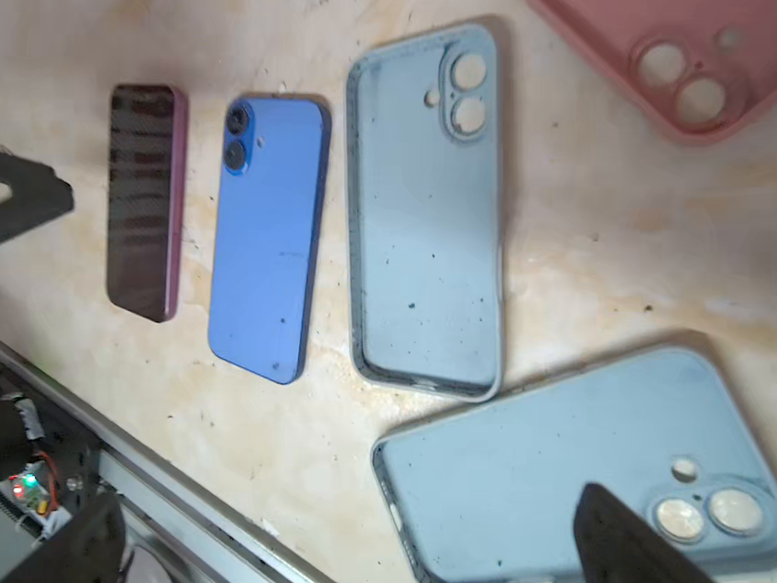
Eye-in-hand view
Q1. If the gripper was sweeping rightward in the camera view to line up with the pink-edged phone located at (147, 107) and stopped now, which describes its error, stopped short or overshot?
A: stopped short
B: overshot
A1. B

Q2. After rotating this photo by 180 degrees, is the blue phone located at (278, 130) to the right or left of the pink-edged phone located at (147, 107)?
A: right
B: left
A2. B

